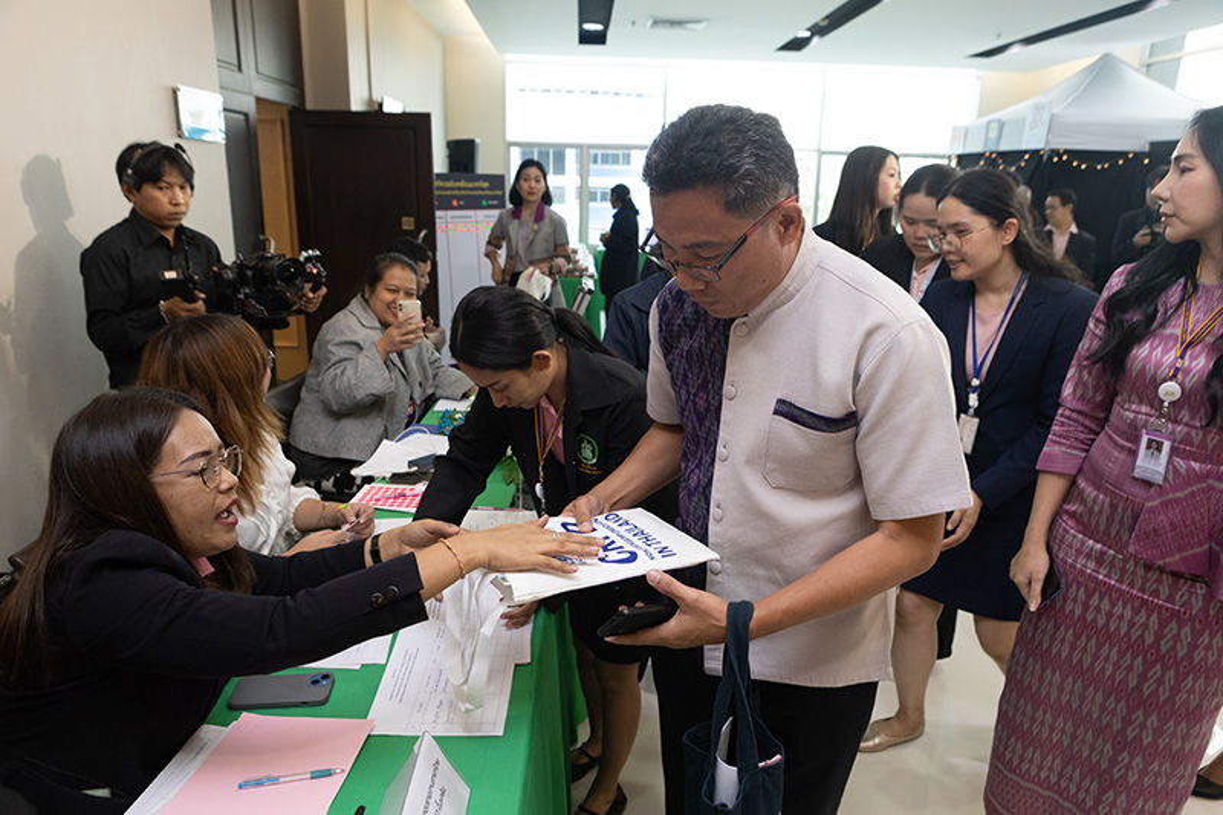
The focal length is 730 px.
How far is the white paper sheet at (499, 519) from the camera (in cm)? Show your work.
Edges: (461, 523), (537, 514)
Actual size parallel to the image plane ≈ 19.5 cm
Size in the image = sqrt((537 - 461)^2 + (523 - 514)^2) = 77 px
Depth = focal length * actual size / size in the image = 730 * 19.5 / 77 = 184.9 cm
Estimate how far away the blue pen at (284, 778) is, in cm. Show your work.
Edges: (237, 785), (343, 771)
Actual size parallel to the image plane ≈ 14.7 cm
Size in the image = sqrt((343 - 237)^2 + (785 - 771)^2) = 107 px
Depth = focal length * actual size / size in the image = 730 * 14.7 / 107 = 100.3 cm
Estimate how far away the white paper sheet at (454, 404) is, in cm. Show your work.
Edges: (433, 408), (472, 403)
Actual size parallel to the image plane ≈ 16.8 cm
Size in the image = sqrt((472 - 433)^2 + (408 - 403)^2) = 39 px
Depth = focal length * actual size / size in the image = 730 * 16.8 / 39 = 314.5 cm
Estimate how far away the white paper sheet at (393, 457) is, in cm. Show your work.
Edges: (350, 472), (446, 452)
Actual size parallel to the image plane ≈ 31.5 cm
Size in the image = sqrt((446 - 350)^2 + (472 - 452)^2) = 98 px
Depth = focal length * actual size / size in the image = 730 * 31.5 / 98 = 234.6 cm
